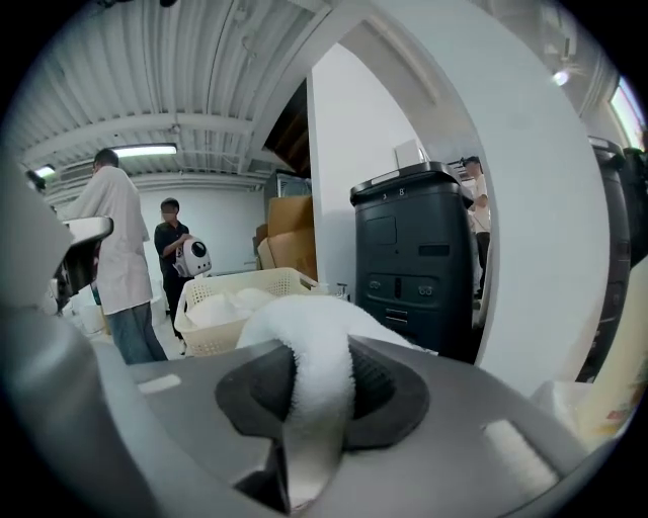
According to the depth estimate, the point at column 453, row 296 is 46.3 cm from the camera.
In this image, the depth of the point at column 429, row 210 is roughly 50.6 cm.
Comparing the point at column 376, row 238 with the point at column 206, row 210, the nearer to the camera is the point at column 376, row 238.
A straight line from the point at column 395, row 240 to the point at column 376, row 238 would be 10.1 cm long.
